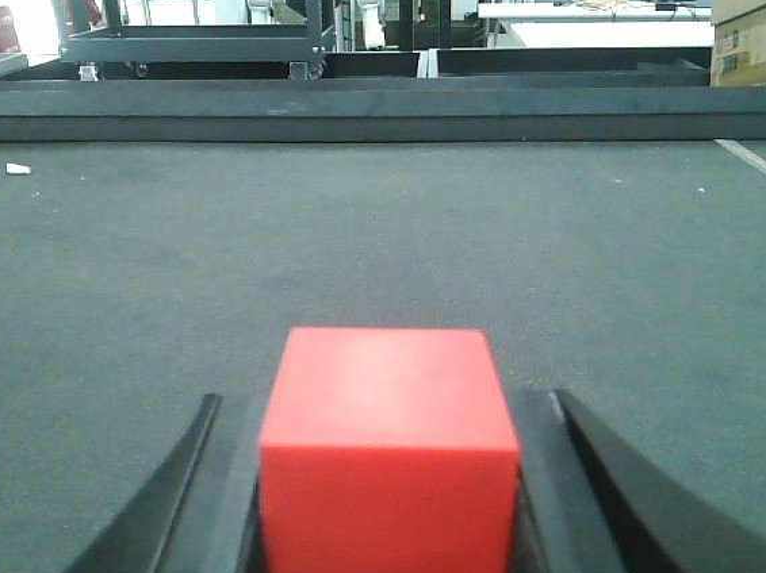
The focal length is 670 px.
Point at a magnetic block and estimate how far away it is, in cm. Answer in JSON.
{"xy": [386, 454], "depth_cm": 8.3}
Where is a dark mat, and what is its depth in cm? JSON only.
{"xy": [378, 250], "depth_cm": 68.8}
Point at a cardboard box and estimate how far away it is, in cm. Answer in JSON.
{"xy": [755, 12], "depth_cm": 98.6}
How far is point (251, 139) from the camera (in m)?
1.032
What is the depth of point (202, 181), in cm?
89.1
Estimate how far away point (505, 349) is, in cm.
52.1
